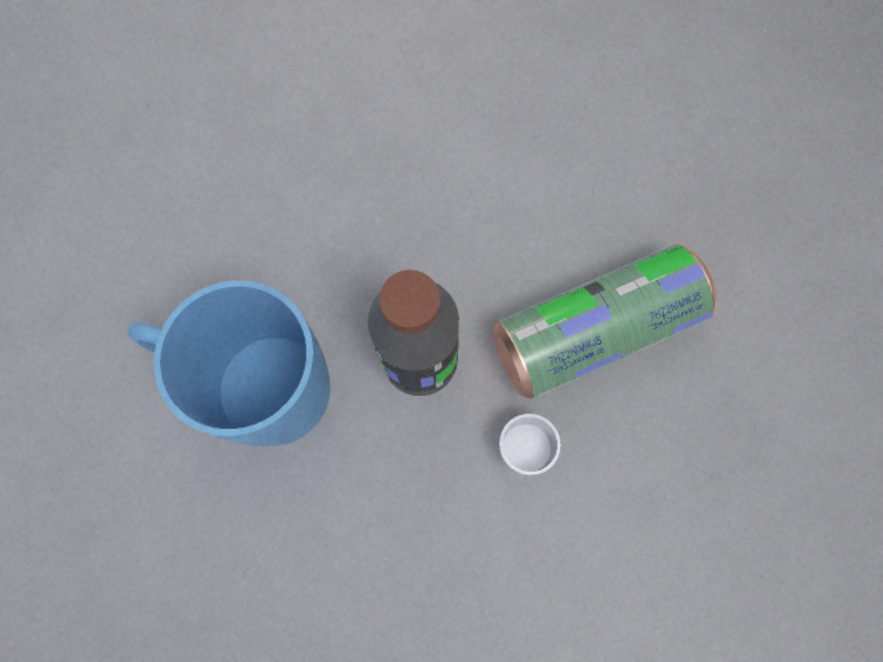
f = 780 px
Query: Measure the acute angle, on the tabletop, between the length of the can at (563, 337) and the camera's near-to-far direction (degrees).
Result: approximately 69°
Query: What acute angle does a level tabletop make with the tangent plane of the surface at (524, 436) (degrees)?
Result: approximately 0°
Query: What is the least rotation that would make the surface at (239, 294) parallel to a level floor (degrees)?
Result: approximately 89°
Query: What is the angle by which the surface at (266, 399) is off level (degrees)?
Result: approximately 0°
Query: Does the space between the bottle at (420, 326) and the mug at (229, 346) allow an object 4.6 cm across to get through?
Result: no
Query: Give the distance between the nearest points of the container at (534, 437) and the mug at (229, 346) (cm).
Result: approximately 11.0 cm
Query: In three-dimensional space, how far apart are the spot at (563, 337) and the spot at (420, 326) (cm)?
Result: approximately 11.7 cm
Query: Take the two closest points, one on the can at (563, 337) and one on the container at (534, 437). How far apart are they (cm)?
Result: approximately 1.0 cm
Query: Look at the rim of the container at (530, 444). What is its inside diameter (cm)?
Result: approximately 3.3 cm
